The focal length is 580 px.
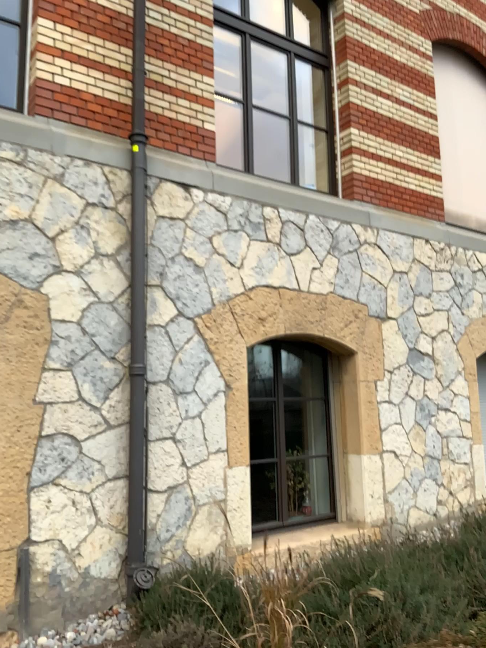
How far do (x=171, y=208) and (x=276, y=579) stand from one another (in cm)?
289

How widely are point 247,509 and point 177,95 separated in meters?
3.52

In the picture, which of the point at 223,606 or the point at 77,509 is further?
the point at 77,509

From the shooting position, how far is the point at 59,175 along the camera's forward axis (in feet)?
13.2

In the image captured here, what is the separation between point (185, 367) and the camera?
445cm

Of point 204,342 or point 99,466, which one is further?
point 204,342

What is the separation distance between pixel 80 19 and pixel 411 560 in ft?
14.7

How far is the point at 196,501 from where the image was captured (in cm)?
433

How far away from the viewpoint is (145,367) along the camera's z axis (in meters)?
4.23

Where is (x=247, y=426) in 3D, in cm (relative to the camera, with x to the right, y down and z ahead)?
(4, 87, 489)

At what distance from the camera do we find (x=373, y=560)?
340 centimetres

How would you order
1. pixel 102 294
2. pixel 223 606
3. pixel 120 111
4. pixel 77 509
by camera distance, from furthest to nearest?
pixel 120 111 → pixel 102 294 → pixel 77 509 → pixel 223 606

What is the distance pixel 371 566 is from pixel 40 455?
7.05ft

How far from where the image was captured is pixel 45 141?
4001mm

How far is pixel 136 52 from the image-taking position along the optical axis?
14.8 feet

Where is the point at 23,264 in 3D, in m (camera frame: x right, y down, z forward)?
(-1.46, -0.39, 3.81)

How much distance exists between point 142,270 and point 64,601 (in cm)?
229

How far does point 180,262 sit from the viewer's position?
454 cm

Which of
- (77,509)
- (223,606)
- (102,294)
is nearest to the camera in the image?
(223,606)

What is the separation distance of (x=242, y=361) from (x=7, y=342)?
6.08 feet

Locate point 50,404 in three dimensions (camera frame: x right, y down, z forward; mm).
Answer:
(-1270, 533, 3798)

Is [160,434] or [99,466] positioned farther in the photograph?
[160,434]

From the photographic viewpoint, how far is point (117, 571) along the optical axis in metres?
3.90
